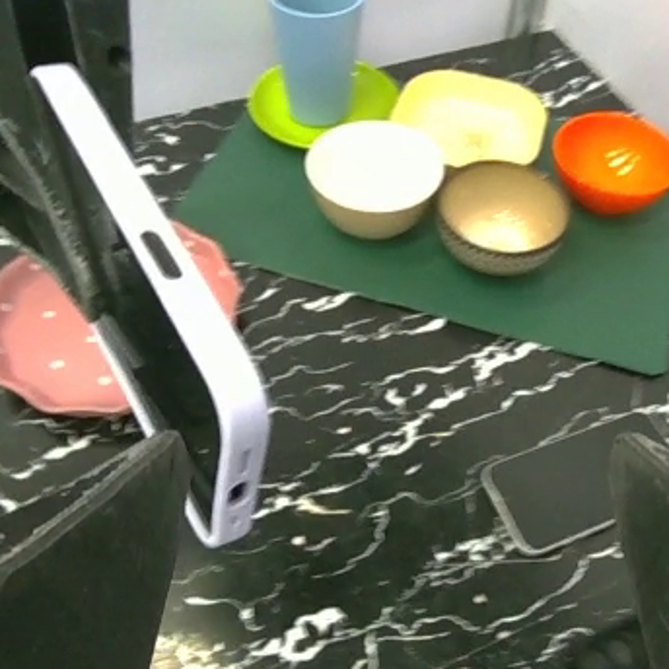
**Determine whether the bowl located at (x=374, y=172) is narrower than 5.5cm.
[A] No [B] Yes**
[A] No

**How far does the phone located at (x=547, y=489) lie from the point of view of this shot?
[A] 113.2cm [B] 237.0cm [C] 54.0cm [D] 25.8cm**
[C] 54.0cm

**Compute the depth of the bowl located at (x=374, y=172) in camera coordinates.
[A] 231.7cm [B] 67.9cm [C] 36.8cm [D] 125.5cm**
[B] 67.9cm

